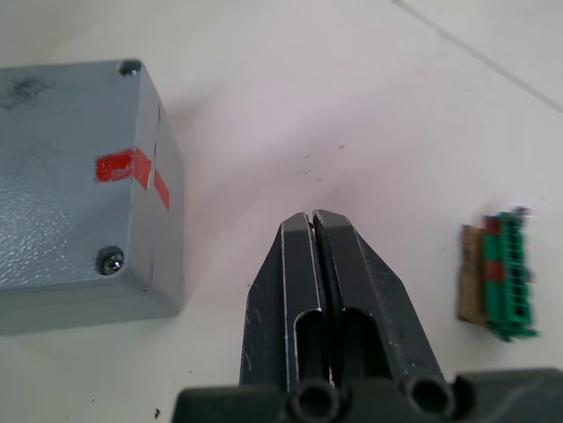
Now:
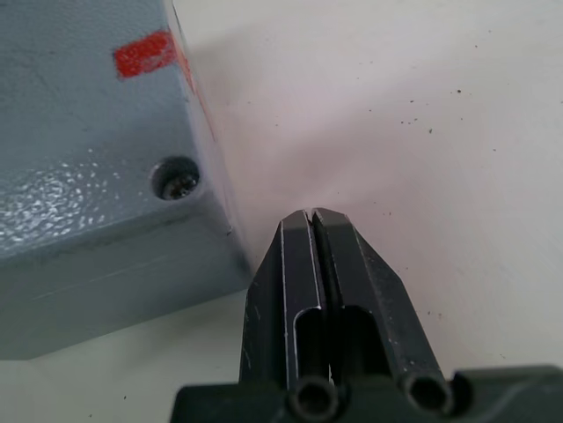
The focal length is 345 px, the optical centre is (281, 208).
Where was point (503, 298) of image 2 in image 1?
hidden
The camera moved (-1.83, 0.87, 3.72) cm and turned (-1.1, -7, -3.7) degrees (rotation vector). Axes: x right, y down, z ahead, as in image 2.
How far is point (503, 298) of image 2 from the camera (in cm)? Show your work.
Match in image 1: hidden, so can't triangulate
Estimated depth ≈ 8.7 cm
